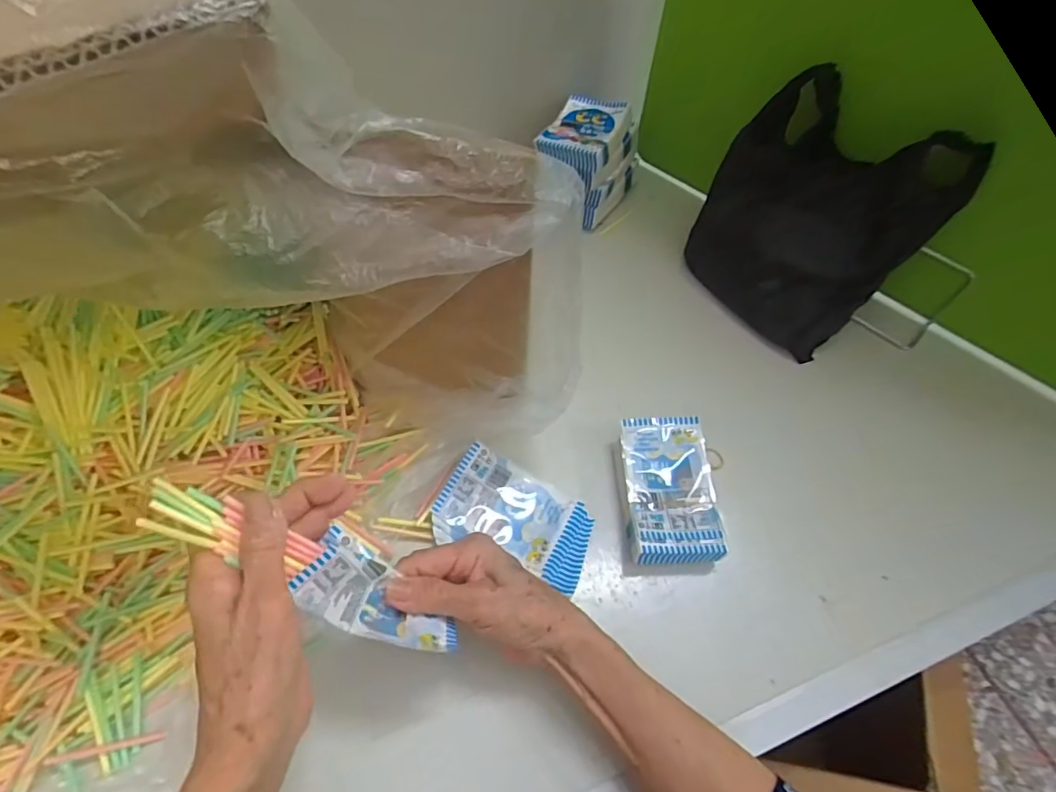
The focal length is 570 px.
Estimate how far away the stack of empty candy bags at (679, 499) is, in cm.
46.0
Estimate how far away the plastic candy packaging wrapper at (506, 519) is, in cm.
44.7
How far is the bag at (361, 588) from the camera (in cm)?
32.7
